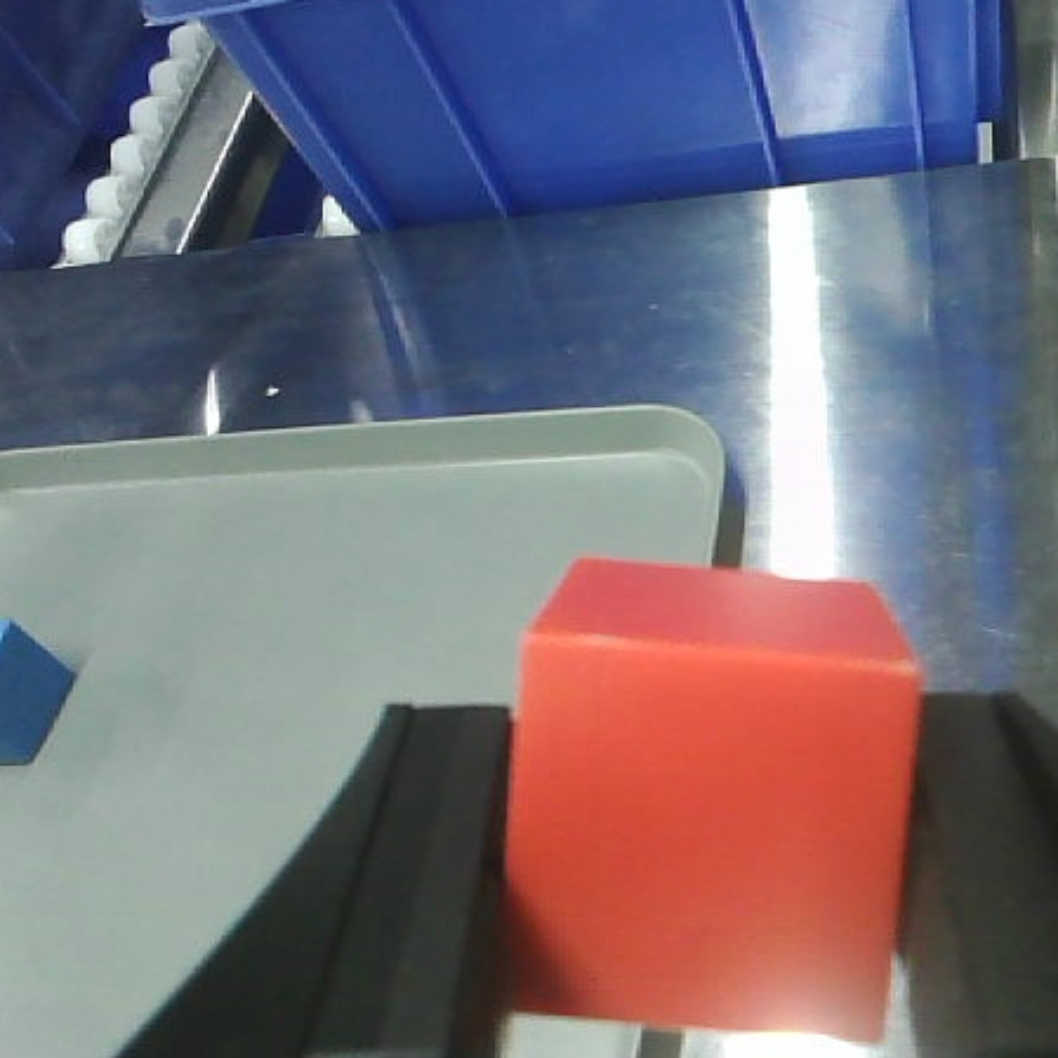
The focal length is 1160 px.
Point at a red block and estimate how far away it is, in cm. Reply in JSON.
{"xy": [717, 719], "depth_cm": 9.7}
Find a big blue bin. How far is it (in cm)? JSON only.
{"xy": [451, 76], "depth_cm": 50.7}
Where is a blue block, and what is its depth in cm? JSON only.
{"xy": [5, 684], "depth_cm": 38.2}
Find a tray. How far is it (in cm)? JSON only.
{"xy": [241, 594], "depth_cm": 41.9}
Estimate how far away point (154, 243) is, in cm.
63.1
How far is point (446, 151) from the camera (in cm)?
54.4
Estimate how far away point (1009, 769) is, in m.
0.098
